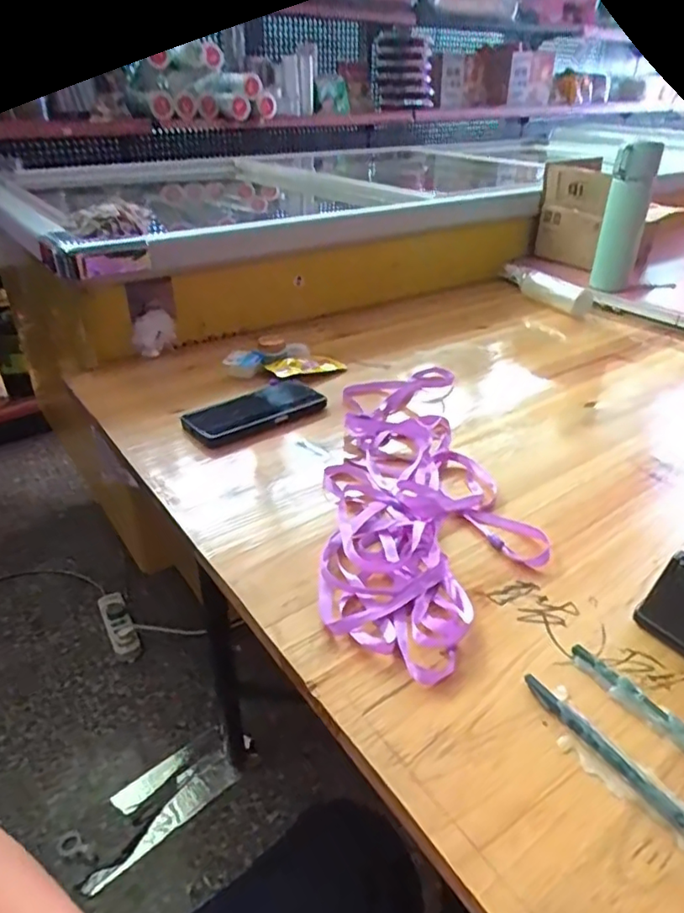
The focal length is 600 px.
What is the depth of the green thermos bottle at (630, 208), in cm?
100.2
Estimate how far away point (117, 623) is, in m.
1.329
